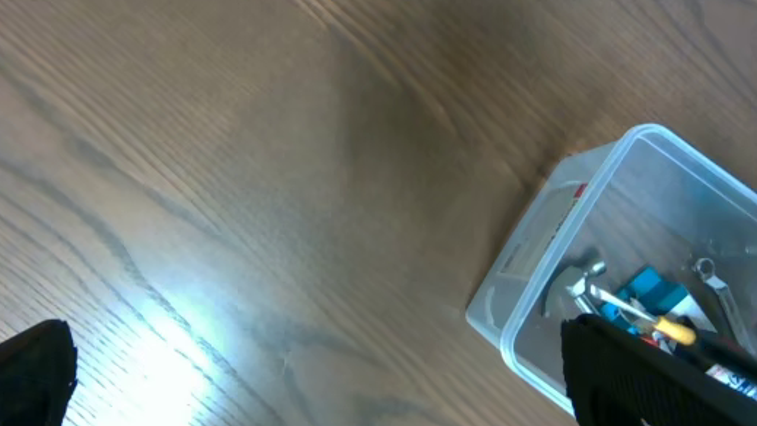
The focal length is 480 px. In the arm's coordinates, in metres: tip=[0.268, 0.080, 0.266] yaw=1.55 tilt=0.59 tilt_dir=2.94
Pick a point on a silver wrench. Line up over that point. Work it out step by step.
Silver wrench: pixel (705, 267)
Going straight down, the gripper lands at: (290, 256)
Gap right in the picture ≈ 0.353 m
Gap up in the picture ≈ -0.009 m
Picture right, in the arm's axes = (cos(yaw), sin(yaw)) = (cos(1.55), sin(1.55)) = (0.021, 1.000)
Picture up, in the arm's axes = (-sin(yaw), cos(yaw)) = (-1.000, 0.021)
Move = gap right · picture right + gap up · picture up = 0.353 · (0.021, 1.000) + (-0.009) · (-1.000, 0.021) = (0.016, 0.353) m
Goal = tip + move = (0.268, 0.080) + (0.016, 0.353) = (0.284, 0.433) m
Length of the move = √(0.016² + 0.353²) = 0.353 m
Lined up before moving (within 0.02 m)? 0.353 ≥ 0.02, so no
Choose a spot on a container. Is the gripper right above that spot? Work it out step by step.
Container: pixel (641, 206)
Going straight down, the gripper lands at: (290, 256)
Gap right in the picture ≈ 0.297 m
Gap up in the picture ≈ 0.042 m
Picture right, in the arm's axes = (cos(yaw), sin(yaw)) = (cos(1.55), sin(1.55)) = (0.021, 1.000)
Picture up, in the arm's axes = (-sin(yaw), cos(yaw)) = (-1.000, 0.021)
Move = gap right · picture right + gap up · picture up = 0.297 · (0.021, 1.000) + 0.042 · (-1.000, 0.021) = (-0.036, 0.298) m
Goal = tip + move = (0.268, 0.080) + (-0.036, 0.298) = (0.232, 0.378) m
Length of the move = √((-0.036)² + 0.298²) = 0.300 m
Lined up (within 0.02 m)? 0.300 ≥ 0.02, so no
